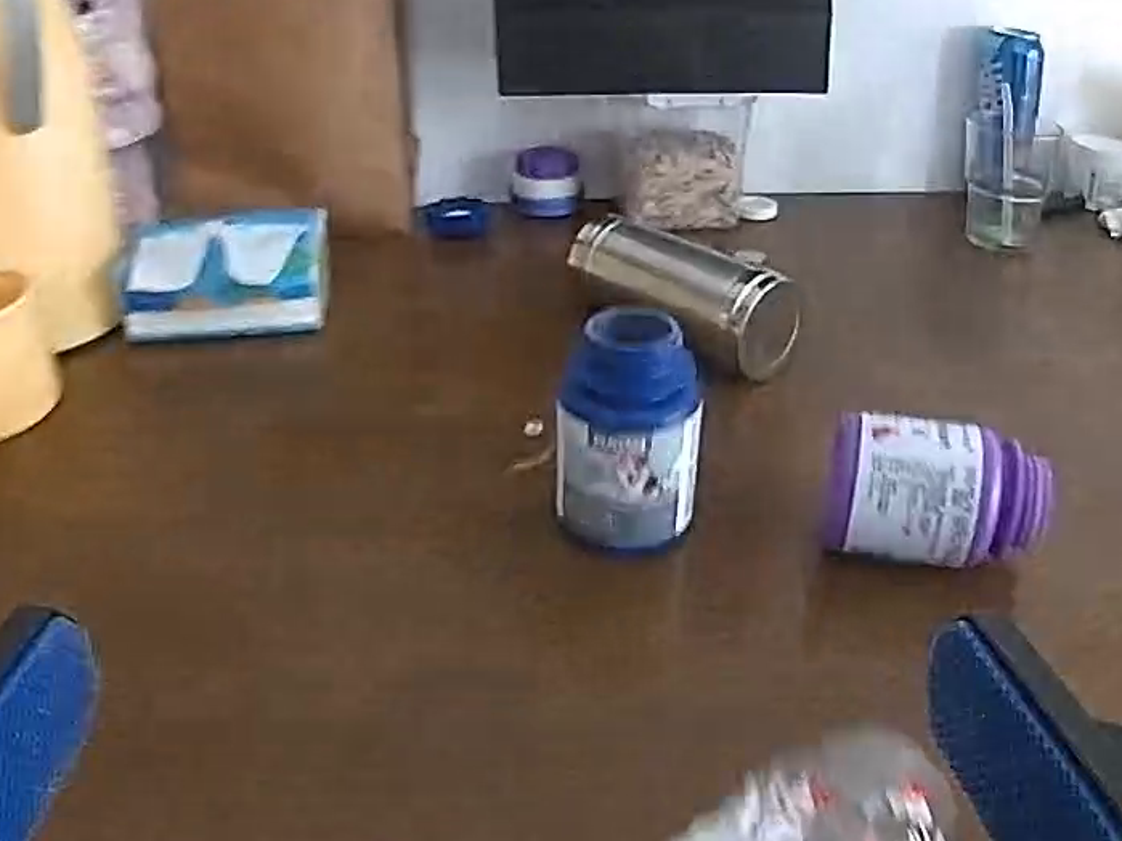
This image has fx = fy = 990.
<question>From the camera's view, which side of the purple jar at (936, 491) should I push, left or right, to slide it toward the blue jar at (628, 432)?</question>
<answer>Right</answer>
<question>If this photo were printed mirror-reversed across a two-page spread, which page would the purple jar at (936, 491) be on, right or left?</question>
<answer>Left</answer>
